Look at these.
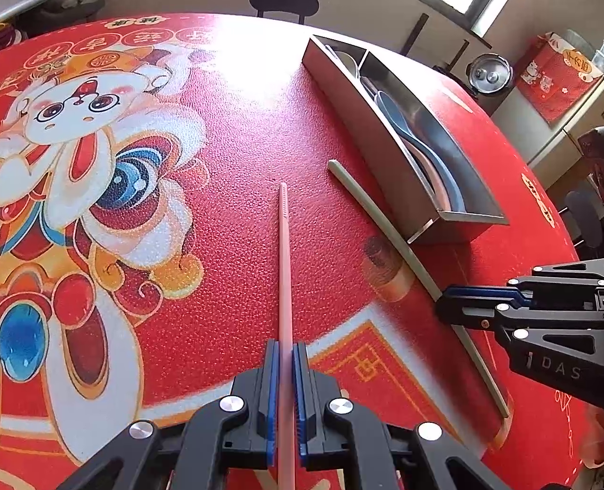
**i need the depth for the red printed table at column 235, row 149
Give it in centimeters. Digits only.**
18.7

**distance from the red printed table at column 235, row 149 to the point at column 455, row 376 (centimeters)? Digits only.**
20.4

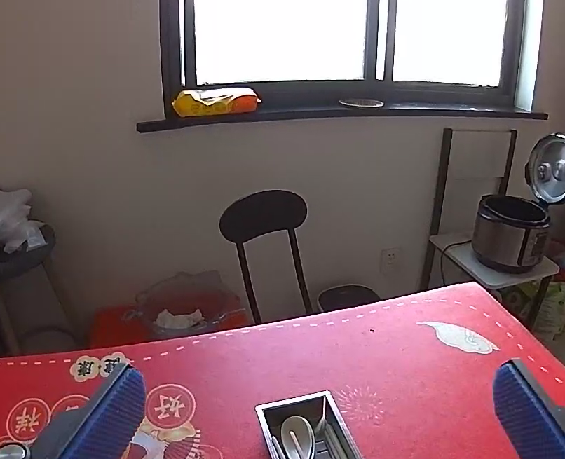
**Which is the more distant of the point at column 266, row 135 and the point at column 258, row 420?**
point at column 266, row 135

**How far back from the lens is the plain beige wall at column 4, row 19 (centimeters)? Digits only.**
94.7

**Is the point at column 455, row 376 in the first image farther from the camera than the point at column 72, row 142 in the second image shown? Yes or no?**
No

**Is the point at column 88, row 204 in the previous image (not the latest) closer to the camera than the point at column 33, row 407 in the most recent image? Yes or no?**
Yes

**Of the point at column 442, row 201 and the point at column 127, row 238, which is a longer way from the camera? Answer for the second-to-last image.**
point at column 442, row 201

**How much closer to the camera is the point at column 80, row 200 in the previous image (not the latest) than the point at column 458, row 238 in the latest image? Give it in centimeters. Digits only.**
147.5

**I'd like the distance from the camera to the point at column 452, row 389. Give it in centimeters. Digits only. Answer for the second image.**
55.4

